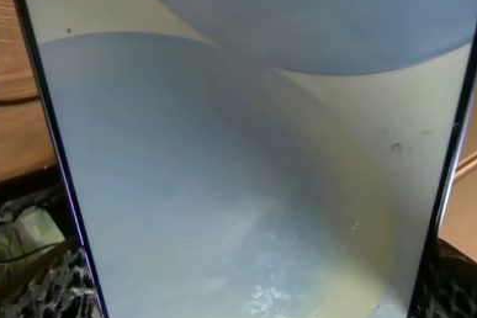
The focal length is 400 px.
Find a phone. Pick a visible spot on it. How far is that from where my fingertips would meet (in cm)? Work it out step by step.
Where the fingertips would meet: pixel (258, 254), depth ≈ 9.5 cm
Phone: pixel (256, 52), depth ≈ 6.6 cm
Ahead = object depth − fingertip depth = 6.6 − 9.5 = -2.9 cm
Right of the fingertips ≈ 0.0 cm
Down from the fingertips ≈ -4.4 cm
Distance = √(ahead² + right² + down²) = √((-2.9)² + 0.0² + (-4.4)²) = 5.3 cm
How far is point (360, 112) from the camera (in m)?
0.07
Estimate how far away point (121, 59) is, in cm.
6.8
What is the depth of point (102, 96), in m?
0.07
